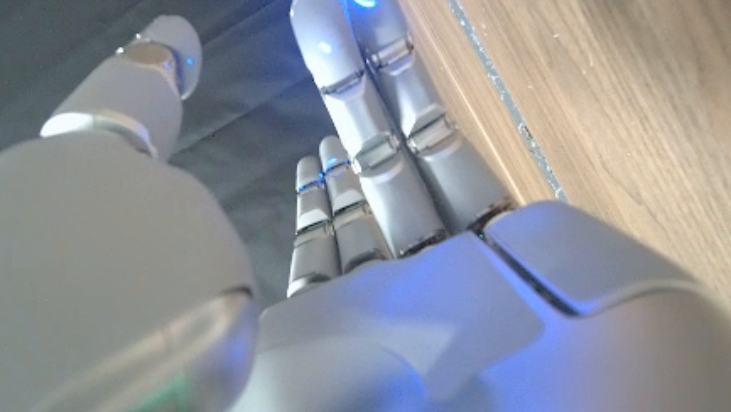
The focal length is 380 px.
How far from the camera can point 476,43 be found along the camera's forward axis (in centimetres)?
27.2

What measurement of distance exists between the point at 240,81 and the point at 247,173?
117mm

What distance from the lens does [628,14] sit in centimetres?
13.9

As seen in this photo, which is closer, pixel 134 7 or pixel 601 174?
pixel 601 174

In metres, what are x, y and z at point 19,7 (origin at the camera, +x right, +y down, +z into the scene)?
(-0.470, -0.248, 0.481)

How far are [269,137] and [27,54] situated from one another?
1.126 feet

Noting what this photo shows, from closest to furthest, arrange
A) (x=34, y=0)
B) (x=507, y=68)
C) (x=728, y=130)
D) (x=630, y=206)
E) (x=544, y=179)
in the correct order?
(x=728, y=130) → (x=630, y=206) → (x=507, y=68) → (x=544, y=179) → (x=34, y=0)

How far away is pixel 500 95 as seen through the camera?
28.9cm

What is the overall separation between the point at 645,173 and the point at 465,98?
8.20 inches

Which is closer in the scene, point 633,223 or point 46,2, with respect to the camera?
point 633,223

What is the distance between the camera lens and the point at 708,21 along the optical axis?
11.4cm

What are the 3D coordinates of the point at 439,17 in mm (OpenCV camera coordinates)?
(63, -148, 313)

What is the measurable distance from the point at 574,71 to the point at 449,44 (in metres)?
0.155

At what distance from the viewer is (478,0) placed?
0.767 feet

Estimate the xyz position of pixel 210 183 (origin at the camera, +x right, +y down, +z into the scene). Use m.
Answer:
(-0.218, -0.031, 0.522)

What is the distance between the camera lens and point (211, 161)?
0.518 m

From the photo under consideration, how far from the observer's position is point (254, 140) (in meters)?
0.519

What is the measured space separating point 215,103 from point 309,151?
14.4 centimetres

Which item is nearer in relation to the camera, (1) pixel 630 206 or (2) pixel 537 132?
(1) pixel 630 206

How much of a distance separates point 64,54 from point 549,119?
0.601m

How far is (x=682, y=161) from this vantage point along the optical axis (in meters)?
0.158

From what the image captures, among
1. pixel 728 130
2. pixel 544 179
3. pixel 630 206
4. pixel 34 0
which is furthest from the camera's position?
pixel 34 0

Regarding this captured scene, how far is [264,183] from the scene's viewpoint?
0.526 m
